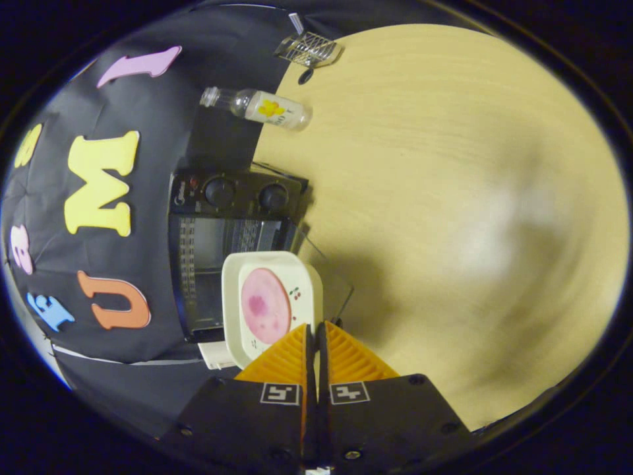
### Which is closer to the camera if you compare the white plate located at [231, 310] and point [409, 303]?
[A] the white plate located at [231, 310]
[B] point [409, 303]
B

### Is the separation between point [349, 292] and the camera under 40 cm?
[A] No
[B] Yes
B

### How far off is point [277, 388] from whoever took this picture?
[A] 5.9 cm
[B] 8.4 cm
A

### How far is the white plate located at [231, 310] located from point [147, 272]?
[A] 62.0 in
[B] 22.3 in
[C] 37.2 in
B

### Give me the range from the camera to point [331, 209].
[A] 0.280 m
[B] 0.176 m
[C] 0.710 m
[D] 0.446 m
A

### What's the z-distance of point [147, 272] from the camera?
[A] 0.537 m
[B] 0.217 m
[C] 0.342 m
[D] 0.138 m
A

